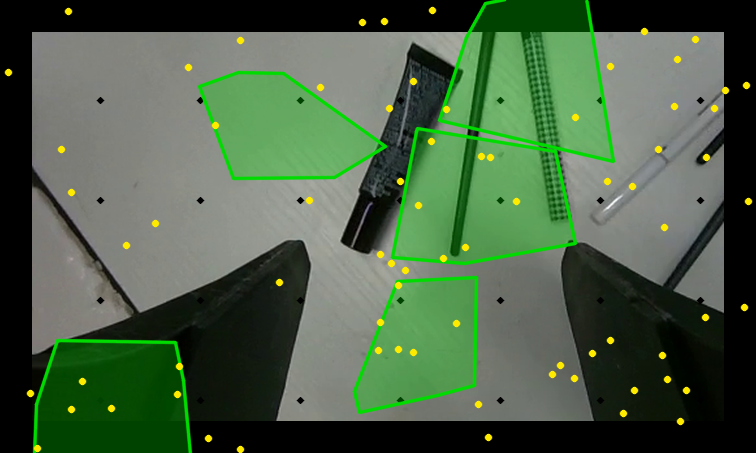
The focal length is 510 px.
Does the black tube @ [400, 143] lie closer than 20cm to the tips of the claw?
yes

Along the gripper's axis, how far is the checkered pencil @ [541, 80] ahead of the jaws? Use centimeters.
10.3cm

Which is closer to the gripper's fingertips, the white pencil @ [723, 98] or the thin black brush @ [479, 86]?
the thin black brush

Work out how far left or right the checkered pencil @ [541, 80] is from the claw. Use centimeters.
4.8cm to the right

